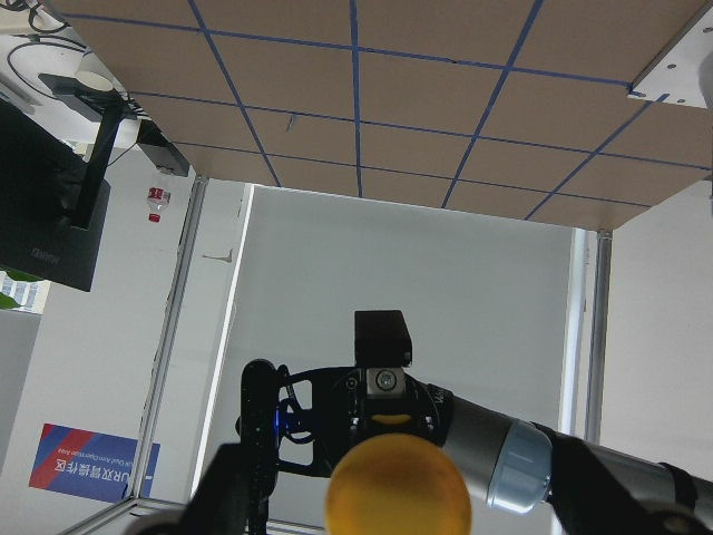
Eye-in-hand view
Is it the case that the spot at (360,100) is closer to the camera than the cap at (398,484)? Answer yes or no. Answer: no
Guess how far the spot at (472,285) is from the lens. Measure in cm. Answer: The spot at (472,285) sits about 219.5cm away.
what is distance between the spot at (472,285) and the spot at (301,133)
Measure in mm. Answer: Just about 1283mm.
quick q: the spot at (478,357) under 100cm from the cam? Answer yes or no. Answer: no
